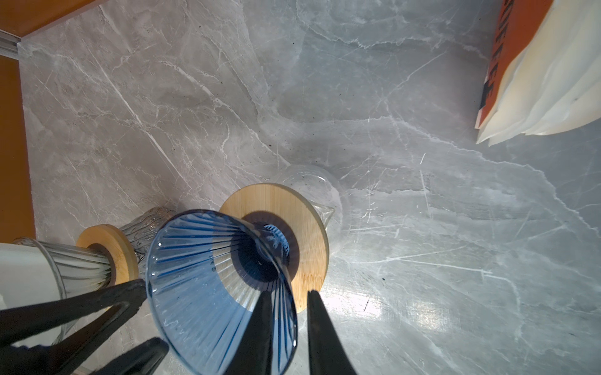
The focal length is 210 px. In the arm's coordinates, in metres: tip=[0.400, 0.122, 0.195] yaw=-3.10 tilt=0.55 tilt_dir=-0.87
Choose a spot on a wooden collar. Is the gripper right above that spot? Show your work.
Wooden collar: pixel (305, 227)
Spot straight below the gripper: (320, 253)
Offset right in the picture ≈ -0.010 m
Offset up in the picture ≈ 0.016 m
Picture right, in the arm's axes = (cos(yaw), sin(yaw)) = (cos(-3.10), sin(-3.10)) = (-0.999, -0.042)
Picture up, in the arm's axes = (-sin(yaw), cos(yaw)) = (0.042, -0.999)
Move = offset right * picture right + offset up * picture up = -0.010 * (-0.999, -0.042) + 0.016 * (0.042, -0.999) = (0.011, -0.016) m
New position = tip + move = (0.400, 0.122) + (0.011, -0.016) = (0.411, 0.106) m
Distance to move = sqrt(0.011^2 + (-0.016)^2) = 0.019 m
Lined up (within 0.02 m)? 0.019 < 0.02, so yes
